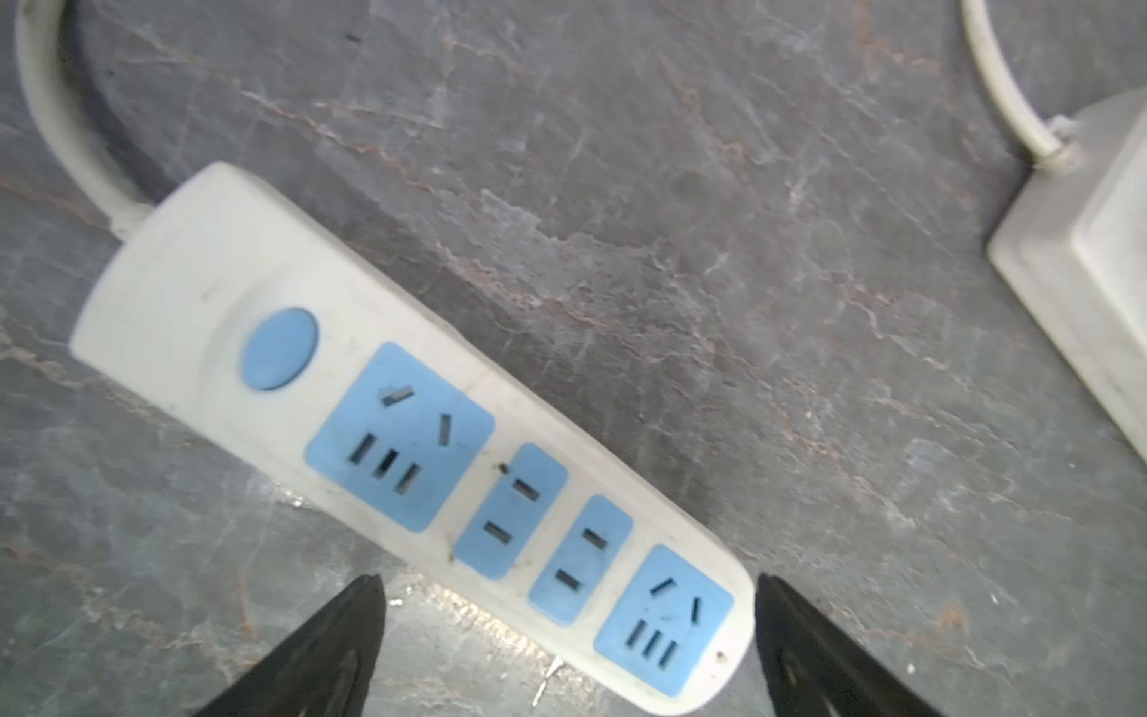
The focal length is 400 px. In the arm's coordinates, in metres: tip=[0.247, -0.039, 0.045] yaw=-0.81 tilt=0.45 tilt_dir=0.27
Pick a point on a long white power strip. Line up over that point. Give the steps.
Long white power strip: pixel (241, 319)
Spot straight below the gripper: (549, 547)
Gap right in the picture ≈ -0.074 m
Gap up in the picture ≈ 0.061 m
Picture right, in the arm's axes = (cos(yaw), sin(yaw)) = (cos(-0.81), sin(-0.81)) = (0.689, -0.724)
Picture up, in the arm's axes = (-sin(yaw), cos(yaw)) = (0.724, 0.689)
Move = gap right * picture right + gap up * picture up = -0.074 * (0.689, -0.724) + 0.061 * (0.724, 0.689) = (-0.007, 0.096) m
Goal = tip + move = (0.247, -0.039) + (-0.007, 0.096) = (0.240, 0.057) m
Length of the move = sqrt((-0.007)^2 + 0.096^2) = 0.096 m
Lined up before the move (within 0.02 m)? 0.096 >= 0.02, so no
